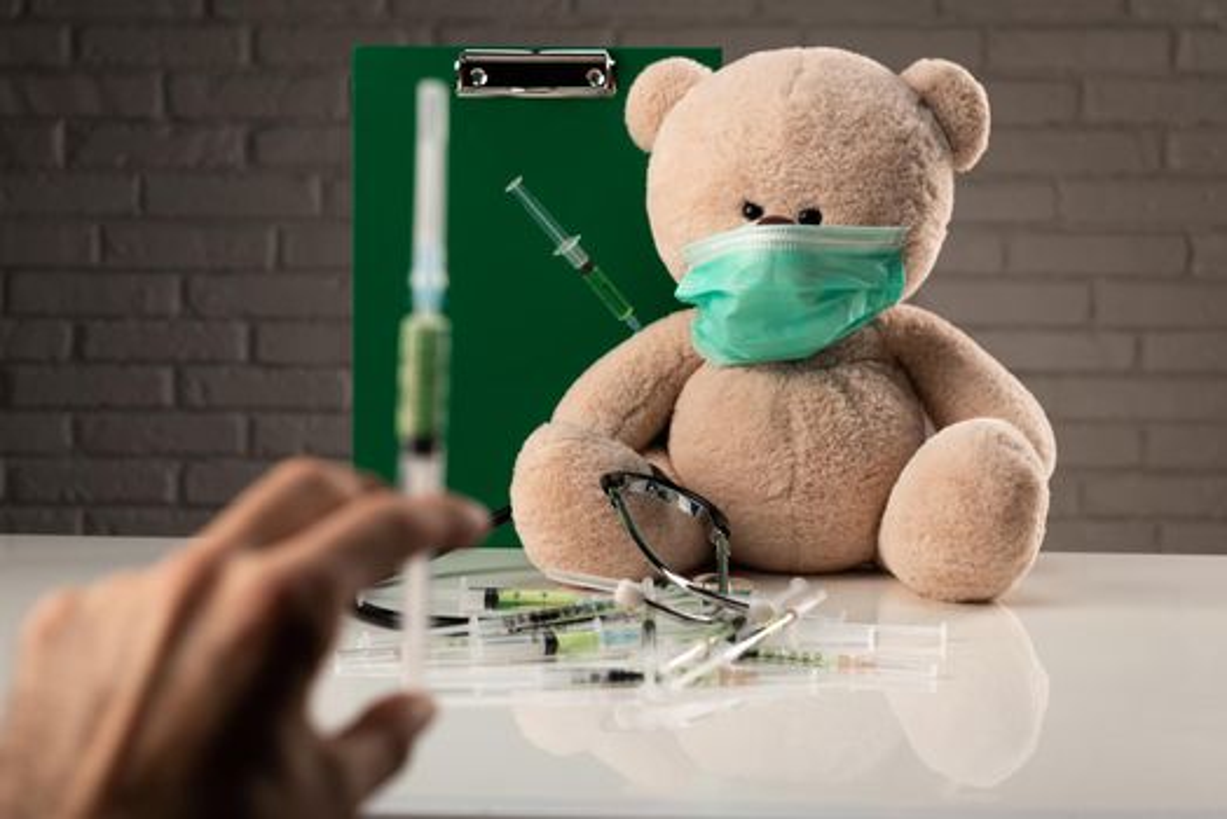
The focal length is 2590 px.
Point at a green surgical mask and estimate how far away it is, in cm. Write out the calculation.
Pixel: (787, 288)
Endpoints: (677, 298), (902, 263)
Apparent size = √((902 - 677)² + (298 - 263)²) = 228 px
True size ≈ 13.5 cm
Depth = focal length · true size / apparent size = 2590 · 13.5 / 228 = 153.4 cm
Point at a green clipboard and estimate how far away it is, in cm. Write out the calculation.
Pixel: (497, 239)
Endpoints: (488, 544), (530, 52)
Apparent size = √((530 - 488)² + (544 - 52)²) = 494 px
True size ≈ 33.0 cm
Depth = focal length · true size / apparent size = 2590 · 33.0 / 494 = 173.0 cm
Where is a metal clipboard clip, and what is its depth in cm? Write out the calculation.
Pixel: (537, 73)
Endpoints: (457, 71), (614, 73)
Apparent size = √((614 - 457)² + (73 - 71)²) = 157 px
True size ≈ 10.5 cm
Depth = focal length · true size / apparent size = 2590 · 10.5 / 157 = 173.2 cm
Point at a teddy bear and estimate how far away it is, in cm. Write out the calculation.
Pixel: (801, 342)
Endpoints: (797, 572), (806, 47)
Apparent size = √((806 - 797)² + (572 - 47)²) = 525 px
True size ≈ 31.5 cm
Depth = focal length · true size / apparent size = 2590 · 31.5 / 525 = 155.4 cm
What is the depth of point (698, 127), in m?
1.582
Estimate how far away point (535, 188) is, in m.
1.728
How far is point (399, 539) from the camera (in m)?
0.888
